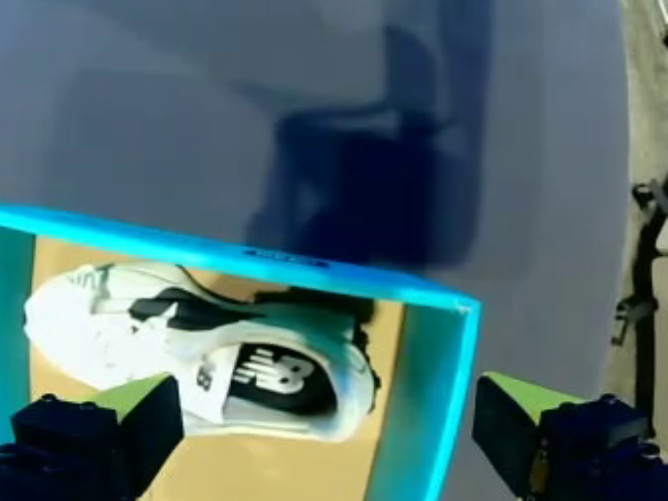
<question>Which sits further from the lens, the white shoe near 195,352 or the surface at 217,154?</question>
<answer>The surface at 217,154</answer>
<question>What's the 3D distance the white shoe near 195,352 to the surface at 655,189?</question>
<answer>Roughly 142 cm</answer>
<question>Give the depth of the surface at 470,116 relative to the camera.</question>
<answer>Roughly 36 cm</answer>
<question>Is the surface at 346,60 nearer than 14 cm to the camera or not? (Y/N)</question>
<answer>N</answer>
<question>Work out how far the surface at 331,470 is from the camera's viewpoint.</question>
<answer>Roughly 35 cm</answer>
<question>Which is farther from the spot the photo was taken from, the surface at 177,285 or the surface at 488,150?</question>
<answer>The surface at 488,150</answer>
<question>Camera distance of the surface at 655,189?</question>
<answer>Roughly 107 cm</answer>
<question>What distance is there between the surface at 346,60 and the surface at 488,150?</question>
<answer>Roughly 15 cm</answer>
